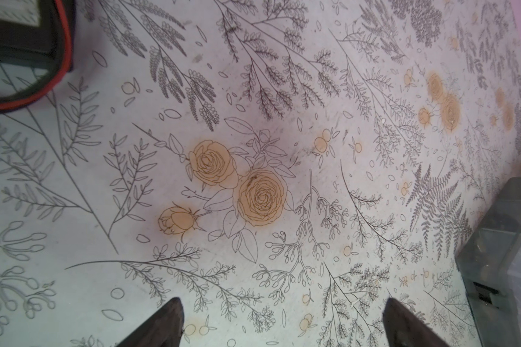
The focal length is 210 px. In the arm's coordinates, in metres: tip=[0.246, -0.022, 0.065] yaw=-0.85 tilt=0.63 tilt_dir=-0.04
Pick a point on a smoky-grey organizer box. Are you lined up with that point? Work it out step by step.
Smoky-grey organizer box: pixel (513, 266)
Going straight down, the gripper lands at: (245, 265)
Error right in the picture ≈ 0.305 m
Error up in the picture ≈ -0.033 m
Picture right, in the arm's axes = (cos(yaw), sin(yaw)) = (cos(-0.85), sin(-0.85)) = (0.660, -0.751)
Picture up, in the arm's axes = (-sin(yaw), cos(yaw)) = (0.751, 0.660)
Move = error right * picture right + error up * picture up = 0.305 * (0.660, -0.751) + (-0.033) * (0.751, 0.660) = (0.177, -0.251) m
Goal = tip + move = (0.246, -0.022) + (0.177, -0.251) = (0.423, -0.273) m
Length of the move = sqrt(0.177^2 + (-0.251)^2) = 0.307 m
Lined up (within 0.02 m)? 0.307 >= 0.02, so no
